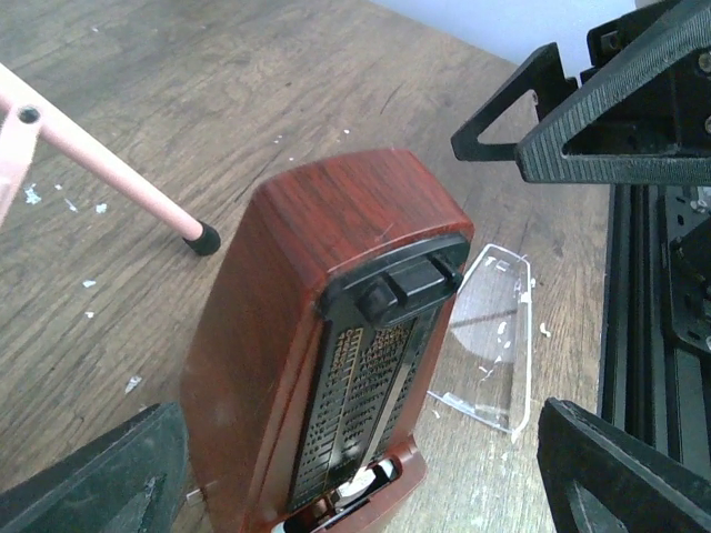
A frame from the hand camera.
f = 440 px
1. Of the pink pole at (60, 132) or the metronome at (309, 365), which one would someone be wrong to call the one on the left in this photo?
the metronome
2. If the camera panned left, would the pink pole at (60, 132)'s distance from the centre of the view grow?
no
